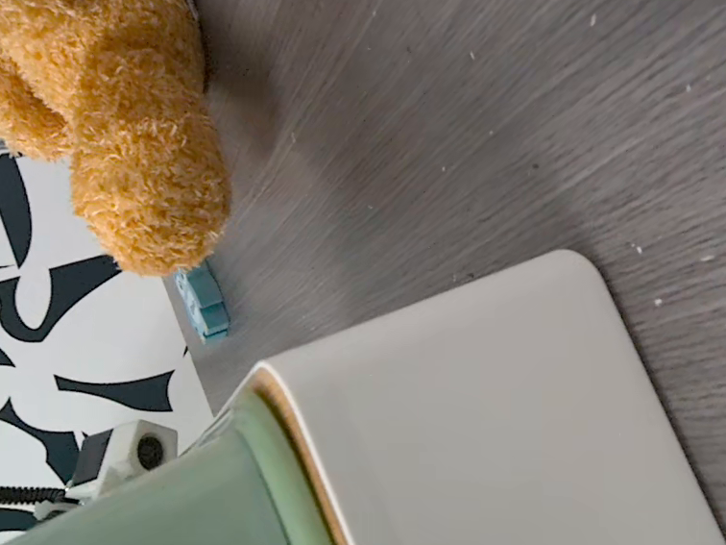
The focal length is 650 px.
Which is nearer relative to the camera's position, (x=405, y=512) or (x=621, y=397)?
(x=405, y=512)

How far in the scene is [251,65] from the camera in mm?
394

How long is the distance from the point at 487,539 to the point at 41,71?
15.17 inches

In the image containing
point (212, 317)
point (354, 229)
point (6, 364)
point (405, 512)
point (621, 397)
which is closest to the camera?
point (405, 512)

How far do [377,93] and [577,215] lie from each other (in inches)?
4.68

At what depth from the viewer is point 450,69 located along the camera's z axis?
223mm

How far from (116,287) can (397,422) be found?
0.770 meters

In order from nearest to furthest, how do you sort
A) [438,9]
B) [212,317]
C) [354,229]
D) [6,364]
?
[438,9] < [354,229] < [212,317] < [6,364]

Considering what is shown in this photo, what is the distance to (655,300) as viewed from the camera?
165mm

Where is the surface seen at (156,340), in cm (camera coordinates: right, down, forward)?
(-22.7, 7.4, 85.7)

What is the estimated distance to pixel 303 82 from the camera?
1.110 ft

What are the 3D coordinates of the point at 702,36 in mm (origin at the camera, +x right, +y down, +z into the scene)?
(76, -50, 131)

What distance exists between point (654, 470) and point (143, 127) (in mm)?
281

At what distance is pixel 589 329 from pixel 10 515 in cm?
76.2

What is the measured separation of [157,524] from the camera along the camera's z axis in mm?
136

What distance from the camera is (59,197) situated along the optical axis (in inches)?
33.88

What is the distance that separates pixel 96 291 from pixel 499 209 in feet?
2.342

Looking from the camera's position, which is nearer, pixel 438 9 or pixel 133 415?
pixel 438 9

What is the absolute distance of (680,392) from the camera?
0.542 ft

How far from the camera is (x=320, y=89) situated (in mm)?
324

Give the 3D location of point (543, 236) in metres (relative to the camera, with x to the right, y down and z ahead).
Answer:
(0.058, -0.011, 0.201)

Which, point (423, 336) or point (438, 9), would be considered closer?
point (423, 336)

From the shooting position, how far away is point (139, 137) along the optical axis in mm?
345
